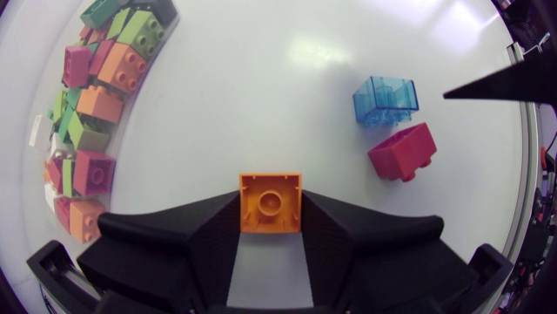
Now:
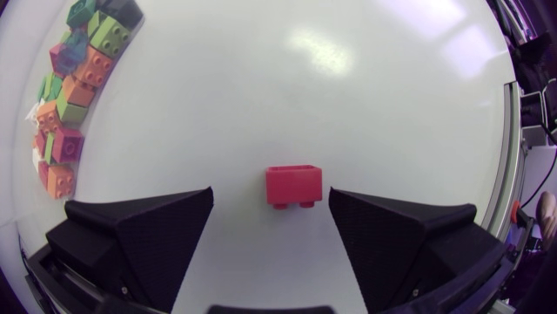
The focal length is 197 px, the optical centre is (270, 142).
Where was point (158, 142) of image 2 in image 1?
[237, 145]
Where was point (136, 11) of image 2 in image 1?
[170, 7]
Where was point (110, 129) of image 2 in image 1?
[157, 142]
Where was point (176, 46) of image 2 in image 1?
[234, 36]
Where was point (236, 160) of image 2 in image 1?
[341, 147]
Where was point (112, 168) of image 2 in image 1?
[166, 192]
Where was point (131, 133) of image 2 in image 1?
[192, 142]
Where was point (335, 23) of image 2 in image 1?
[383, 10]
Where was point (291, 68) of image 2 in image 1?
[365, 50]
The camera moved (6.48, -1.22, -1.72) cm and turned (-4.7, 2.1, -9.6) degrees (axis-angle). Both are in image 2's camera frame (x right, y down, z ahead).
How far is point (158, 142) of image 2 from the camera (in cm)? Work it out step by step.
In image 1: (237, 145)
Lens distortion: too large to triangulate
Depth ≈ 14.1 cm
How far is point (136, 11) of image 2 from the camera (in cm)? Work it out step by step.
In image 1: (170, 7)
Lens distortion: too large to triangulate
Depth ≈ 12.8 cm
